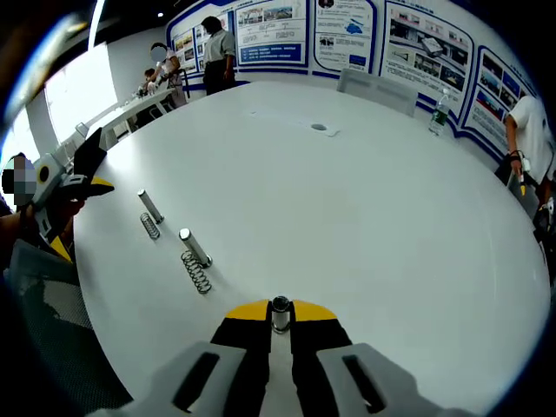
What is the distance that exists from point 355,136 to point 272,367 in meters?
0.46

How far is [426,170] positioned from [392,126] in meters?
0.26

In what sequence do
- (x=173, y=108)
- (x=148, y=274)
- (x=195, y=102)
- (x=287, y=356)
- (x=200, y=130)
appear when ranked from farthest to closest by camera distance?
(x=173, y=108) → (x=195, y=102) → (x=200, y=130) → (x=148, y=274) → (x=287, y=356)

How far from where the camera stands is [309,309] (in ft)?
0.29

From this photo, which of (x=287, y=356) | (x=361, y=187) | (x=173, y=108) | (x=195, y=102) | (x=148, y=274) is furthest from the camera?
(x=173, y=108)

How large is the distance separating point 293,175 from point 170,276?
222 mm

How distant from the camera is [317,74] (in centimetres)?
163.5

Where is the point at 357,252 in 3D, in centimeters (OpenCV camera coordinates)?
(8.7, 4.3, 19.3)

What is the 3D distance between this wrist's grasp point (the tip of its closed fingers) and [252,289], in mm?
55

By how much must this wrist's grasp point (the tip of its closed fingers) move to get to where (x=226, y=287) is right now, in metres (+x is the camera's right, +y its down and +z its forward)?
(-0.059, 0.011, 0.043)

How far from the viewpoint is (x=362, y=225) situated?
0.714 feet

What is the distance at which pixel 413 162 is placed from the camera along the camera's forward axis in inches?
13.11

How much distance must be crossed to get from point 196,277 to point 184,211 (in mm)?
106

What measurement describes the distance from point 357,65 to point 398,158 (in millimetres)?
1805

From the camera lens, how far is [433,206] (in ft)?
0.79

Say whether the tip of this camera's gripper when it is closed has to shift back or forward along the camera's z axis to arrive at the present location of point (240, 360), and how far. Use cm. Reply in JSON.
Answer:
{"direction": "back", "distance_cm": 7.9}

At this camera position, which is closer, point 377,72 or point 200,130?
point 200,130

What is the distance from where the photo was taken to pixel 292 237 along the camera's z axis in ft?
0.68

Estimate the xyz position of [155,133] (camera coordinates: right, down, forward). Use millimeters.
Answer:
(-415, -270, 459)

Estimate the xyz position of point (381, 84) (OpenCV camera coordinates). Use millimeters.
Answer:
(488, -633, 622)

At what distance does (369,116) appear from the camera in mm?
511

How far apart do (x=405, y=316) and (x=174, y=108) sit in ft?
9.06

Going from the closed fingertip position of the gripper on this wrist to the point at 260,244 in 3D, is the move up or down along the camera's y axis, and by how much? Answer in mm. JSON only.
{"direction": "up", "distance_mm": 29}

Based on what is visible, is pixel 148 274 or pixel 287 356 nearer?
pixel 287 356

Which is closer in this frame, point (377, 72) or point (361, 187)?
point (361, 187)

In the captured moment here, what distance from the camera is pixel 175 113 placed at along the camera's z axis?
0.58 metres

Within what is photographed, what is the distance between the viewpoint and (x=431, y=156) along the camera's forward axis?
365 mm
